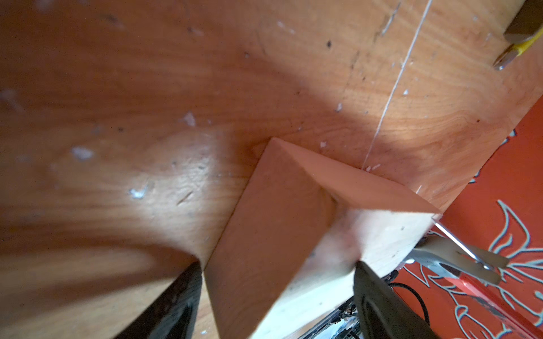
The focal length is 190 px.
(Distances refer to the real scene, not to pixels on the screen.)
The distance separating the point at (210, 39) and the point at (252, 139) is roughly 0.030m.
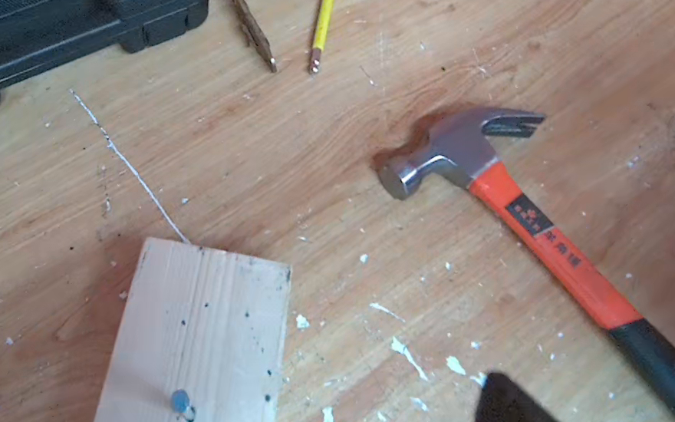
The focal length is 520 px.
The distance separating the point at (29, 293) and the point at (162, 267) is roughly 0.092m.
